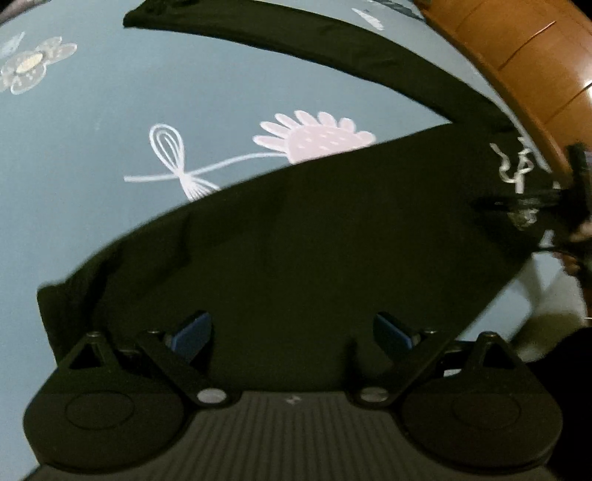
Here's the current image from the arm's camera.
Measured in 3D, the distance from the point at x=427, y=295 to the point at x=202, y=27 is 17.9 in.
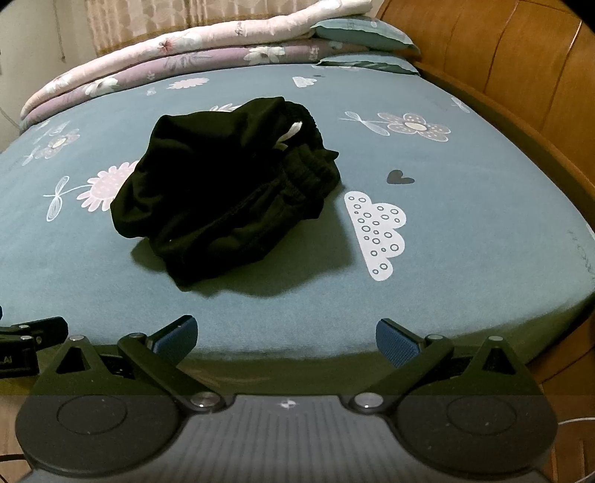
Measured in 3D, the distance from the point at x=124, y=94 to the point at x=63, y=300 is 38.9 in.
